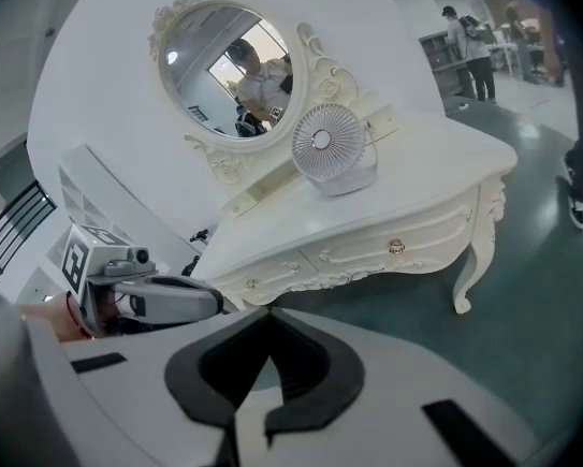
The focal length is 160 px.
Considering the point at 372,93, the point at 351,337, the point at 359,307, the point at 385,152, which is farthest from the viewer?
the point at 359,307

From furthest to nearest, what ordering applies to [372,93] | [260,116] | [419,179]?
[260,116], [372,93], [419,179]

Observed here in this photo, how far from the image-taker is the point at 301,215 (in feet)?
1.30

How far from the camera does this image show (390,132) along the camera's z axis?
0.40 metres

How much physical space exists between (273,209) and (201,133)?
0.45m

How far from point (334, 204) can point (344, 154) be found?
0.362 ft

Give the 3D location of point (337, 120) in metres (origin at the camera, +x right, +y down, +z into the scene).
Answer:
(0.086, -0.199, 0.252)

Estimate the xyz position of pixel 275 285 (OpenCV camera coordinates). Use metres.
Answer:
(-0.051, 0.168, 0.510)

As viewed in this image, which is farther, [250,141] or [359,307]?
[359,307]

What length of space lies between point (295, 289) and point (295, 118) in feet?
1.91

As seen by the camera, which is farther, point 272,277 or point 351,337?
point 272,277

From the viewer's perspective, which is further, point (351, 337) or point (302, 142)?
point (302, 142)

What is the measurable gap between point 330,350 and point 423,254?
36.5 centimetres

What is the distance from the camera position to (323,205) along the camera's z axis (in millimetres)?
364

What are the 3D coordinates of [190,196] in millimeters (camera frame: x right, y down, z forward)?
(-568, -209, 802)

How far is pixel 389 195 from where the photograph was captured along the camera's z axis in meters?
0.27

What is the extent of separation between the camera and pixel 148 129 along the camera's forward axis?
539 millimetres

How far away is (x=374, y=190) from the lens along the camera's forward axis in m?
0.30

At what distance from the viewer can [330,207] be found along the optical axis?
0.34 m

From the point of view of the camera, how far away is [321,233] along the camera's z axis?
314 mm

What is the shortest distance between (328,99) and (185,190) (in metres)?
0.81

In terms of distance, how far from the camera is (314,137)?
11.31 inches

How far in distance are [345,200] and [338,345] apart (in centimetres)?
30.4
